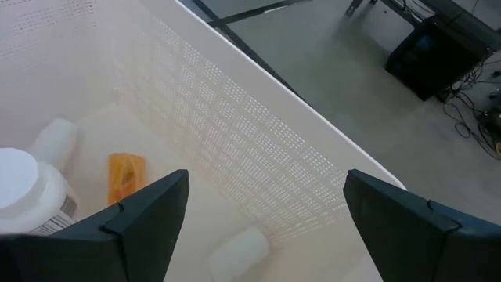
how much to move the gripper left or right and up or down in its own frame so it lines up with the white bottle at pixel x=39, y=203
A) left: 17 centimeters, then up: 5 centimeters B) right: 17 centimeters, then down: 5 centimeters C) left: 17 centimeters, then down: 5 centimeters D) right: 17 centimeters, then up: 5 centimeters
C) left: 17 centimeters, then down: 5 centimeters
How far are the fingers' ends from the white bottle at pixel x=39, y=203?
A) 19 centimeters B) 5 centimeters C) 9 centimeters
A) 19 centimeters
